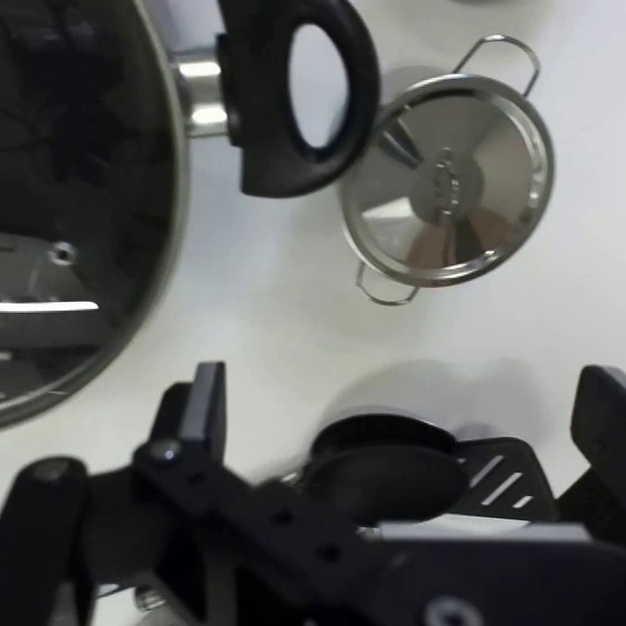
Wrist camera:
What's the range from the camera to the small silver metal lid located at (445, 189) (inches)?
12.5 inches
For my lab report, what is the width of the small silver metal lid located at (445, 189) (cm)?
10.6 centimeters
